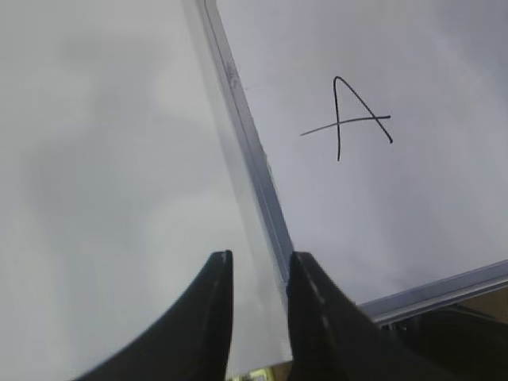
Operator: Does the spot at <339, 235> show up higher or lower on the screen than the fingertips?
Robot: higher
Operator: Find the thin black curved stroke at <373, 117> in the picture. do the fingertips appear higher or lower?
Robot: lower
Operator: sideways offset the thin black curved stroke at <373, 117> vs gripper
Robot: right: 10.8 centimetres
